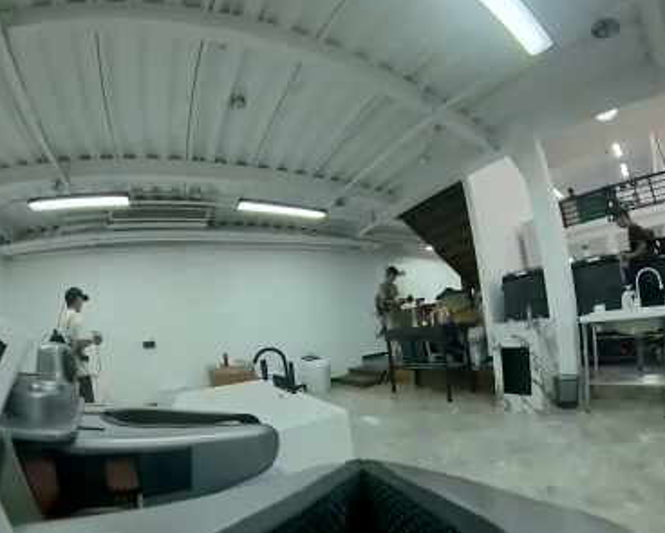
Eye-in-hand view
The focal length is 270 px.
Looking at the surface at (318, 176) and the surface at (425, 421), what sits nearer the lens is the surface at (425, 421).
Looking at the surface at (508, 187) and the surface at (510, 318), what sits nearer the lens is the surface at (510, 318).
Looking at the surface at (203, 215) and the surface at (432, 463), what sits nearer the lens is the surface at (432, 463).
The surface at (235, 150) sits 307 centimetres from the camera.
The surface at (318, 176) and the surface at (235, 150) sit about 118 centimetres from each other.
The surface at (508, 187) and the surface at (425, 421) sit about 379 centimetres from each other.
